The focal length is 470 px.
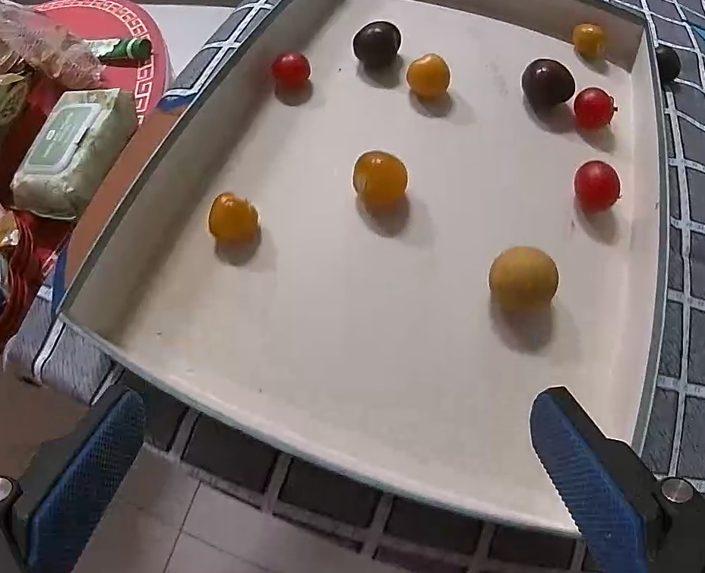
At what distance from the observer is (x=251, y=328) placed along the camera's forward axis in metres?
0.180

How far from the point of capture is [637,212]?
0.191m

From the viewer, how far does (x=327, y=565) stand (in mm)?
634

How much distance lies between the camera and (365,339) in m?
0.178

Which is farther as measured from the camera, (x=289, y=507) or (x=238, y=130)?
(x=238, y=130)

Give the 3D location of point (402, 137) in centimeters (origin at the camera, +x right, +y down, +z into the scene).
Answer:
(2.4, -7.1, 21.5)

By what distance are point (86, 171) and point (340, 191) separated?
32.9cm

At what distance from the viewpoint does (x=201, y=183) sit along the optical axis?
0.675ft

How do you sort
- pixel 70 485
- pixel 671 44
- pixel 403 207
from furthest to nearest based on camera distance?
pixel 671 44 → pixel 403 207 → pixel 70 485

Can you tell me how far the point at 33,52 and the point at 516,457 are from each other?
0.667 metres

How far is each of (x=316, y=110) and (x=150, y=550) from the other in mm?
740

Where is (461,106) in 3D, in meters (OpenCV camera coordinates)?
(0.057, -0.091, 0.223)

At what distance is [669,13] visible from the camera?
27.5 cm

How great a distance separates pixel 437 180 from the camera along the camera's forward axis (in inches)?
8.07

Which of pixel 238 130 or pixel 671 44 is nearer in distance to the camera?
pixel 238 130

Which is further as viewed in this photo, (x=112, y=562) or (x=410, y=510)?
(x=112, y=562)

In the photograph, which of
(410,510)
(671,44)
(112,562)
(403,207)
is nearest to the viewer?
(410,510)

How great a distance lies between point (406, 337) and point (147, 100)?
485mm

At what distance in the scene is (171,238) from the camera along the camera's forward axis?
0.196 metres

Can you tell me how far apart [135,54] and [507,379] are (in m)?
0.598

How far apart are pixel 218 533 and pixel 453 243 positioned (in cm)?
66.8

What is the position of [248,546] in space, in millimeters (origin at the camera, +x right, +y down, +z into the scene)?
(-160, 413, 645)

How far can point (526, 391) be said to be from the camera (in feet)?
0.551
